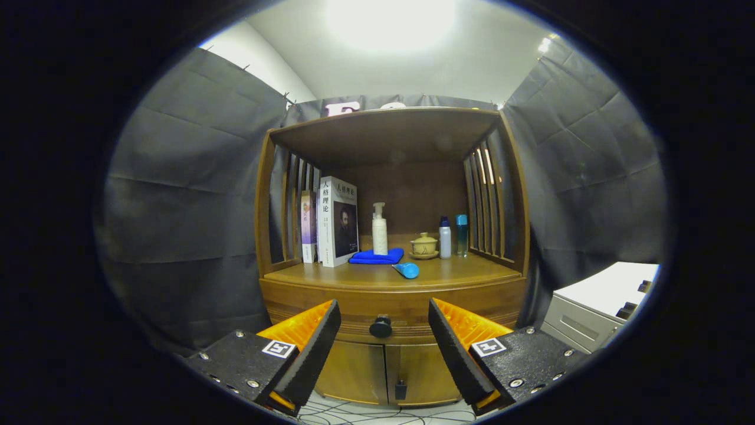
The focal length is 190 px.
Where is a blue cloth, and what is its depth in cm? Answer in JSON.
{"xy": [363, 257], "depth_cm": 52.4}
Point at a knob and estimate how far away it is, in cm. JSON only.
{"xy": [381, 329], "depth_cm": 25.2}
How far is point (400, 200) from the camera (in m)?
0.680
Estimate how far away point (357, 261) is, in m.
0.517
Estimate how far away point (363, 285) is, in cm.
32.4
